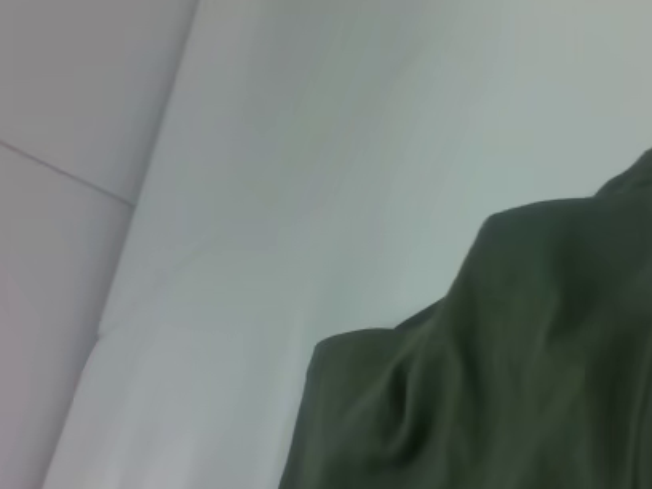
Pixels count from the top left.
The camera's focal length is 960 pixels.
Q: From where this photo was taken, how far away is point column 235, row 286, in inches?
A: Around 29.3 inches
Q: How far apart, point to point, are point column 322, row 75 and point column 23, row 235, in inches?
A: Around 19.5 inches
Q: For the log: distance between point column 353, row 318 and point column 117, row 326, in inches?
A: Around 20.8 inches
